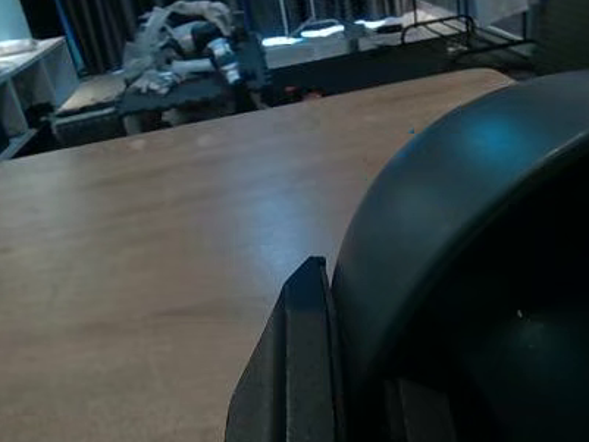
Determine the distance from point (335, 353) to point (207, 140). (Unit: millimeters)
~512 millimetres.
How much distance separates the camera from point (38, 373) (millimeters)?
~295 millimetres.
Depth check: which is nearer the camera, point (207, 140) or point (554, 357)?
Point (554, 357).
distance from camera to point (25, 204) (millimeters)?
~504 millimetres.
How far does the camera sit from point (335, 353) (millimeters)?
~76 millimetres.
